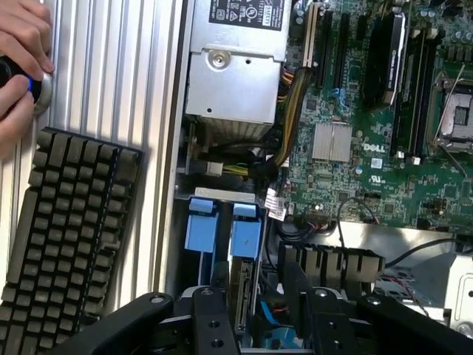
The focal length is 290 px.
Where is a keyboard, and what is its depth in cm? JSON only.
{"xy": [77, 203], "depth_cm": 34.1}
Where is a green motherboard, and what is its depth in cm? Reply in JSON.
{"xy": [426, 195], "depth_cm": 35.7}
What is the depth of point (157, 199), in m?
0.376
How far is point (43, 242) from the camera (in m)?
0.344
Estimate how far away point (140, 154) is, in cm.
35.5
